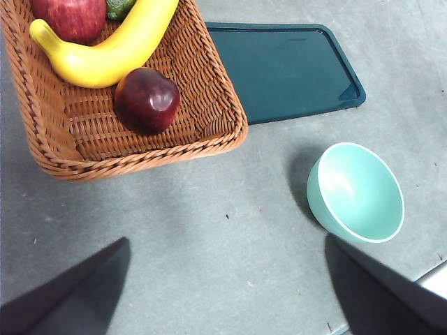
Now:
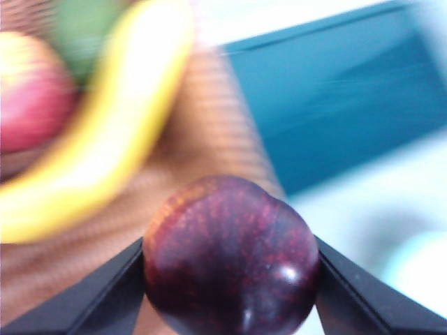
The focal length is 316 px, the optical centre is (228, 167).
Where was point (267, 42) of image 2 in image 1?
[234, 29]
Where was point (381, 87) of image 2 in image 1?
[304, 71]
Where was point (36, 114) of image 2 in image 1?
[95, 13]
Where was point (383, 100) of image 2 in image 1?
[305, 78]
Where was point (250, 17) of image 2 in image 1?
[223, 13]
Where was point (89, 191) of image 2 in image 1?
[120, 67]
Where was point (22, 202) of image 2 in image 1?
[82, 53]
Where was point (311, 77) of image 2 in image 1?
[260, 55]
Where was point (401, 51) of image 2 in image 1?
[317, 54]
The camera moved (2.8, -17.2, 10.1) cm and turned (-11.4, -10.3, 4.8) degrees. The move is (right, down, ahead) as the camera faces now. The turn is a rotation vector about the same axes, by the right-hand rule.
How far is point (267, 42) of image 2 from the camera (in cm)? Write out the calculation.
Match in image 1: (234, 29)
Lens distortion: small
Corrected for the turn = (234, 29) rotated by (11.4, 10.3, -4.8) degrees = (280, -60)
Parallax in y = -60 - 42 = -102 px
Pixels from centre = -60 - 167 = -227 px
Depth = (focal length * move down - pixels from centre * move ahead) / parallax = (316 * (-17.2) - (-227) * 10.1) / (-102) = (-5435.2 - (-2292.7)) / (-102) = -3142.5 / (-102) = 30.8 cm
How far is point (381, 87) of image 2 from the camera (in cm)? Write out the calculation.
Match in image 1: (304, 71)
Lens distortion: small
Corrected for the turn = (304, 71) rotated by (11.4, 10.3, -4.8) degrees = (365, -22)
Parallax in y = -22 - 87 = -109 px
Pixels from centre = -22 - 167 = -189 px
Depth = (focal length * move down - pixels from centre * move ahead) / parallax = (316 * (-17.2) - (-189) * 10.1) / (-109) = (-5435.2 - (-1908.9)) / (-109) = -3526.3 / (-109) = 32.4 cm
